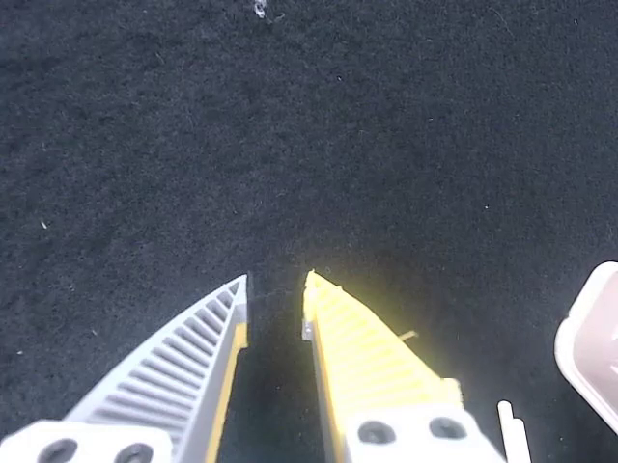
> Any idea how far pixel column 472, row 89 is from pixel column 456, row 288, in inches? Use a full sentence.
The vector from pixel column 472, row 89 to pixel column 456, row 288 has a length of 4.1 inches.
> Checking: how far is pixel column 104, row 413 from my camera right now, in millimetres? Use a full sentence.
Measured from the camera, pixel column 104, row 413 is 84 millimetres away.
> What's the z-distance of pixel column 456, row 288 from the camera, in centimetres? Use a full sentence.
Seen from the camera, pixel column 456, row 288 lies at a depth of 20.4 centimetres.
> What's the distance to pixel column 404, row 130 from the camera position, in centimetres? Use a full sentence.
From the lens, pixel column 404, row 130 is about 20.8 centimetres away.
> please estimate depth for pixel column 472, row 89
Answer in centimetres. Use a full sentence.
Looking through the camera, pixel column 472, row 89 is about 22.6 centimetres away.
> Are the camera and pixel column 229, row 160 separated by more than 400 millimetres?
No
